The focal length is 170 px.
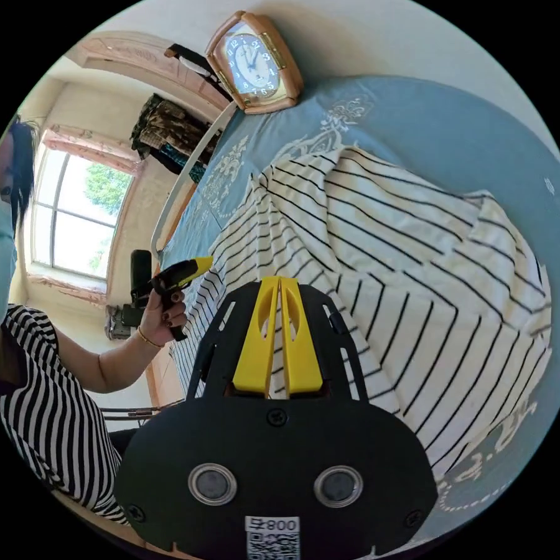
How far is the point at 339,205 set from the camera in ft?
0.794

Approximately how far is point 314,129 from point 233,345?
0.479 metres

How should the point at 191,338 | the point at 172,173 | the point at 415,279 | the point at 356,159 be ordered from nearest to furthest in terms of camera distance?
the point at 415,279
the point at 356,159
the point at 191,338
the point at 172,173

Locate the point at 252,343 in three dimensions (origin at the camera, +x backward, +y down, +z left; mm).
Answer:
(-74, 28, 12)

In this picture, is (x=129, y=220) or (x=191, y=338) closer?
(x=191, y=338)

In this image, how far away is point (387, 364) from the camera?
16.0 centimetres

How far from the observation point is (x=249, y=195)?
377mm

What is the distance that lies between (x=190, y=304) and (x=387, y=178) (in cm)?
58.8

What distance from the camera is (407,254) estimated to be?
0.170 metres

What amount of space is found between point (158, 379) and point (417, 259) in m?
4.265

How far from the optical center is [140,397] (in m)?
2.479

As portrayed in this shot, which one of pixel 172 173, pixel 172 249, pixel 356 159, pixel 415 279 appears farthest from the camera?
pixel 172 173

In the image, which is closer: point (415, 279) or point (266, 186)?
point (415, 279)

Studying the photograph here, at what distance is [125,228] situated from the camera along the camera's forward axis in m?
2.447

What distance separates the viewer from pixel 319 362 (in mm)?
67

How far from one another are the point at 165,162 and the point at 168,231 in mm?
1551

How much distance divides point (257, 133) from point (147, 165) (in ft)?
9.446

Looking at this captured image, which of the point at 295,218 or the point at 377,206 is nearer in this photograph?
the point at 377,206

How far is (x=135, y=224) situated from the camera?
8.312ft

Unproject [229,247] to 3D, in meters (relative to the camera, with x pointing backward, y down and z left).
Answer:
(-0.374, -0.071, 0.111)

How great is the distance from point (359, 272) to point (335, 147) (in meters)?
0.263

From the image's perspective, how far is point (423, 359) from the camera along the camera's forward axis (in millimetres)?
135

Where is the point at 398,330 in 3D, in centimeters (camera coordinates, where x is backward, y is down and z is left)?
(-16.0, 5.4, -12.9)
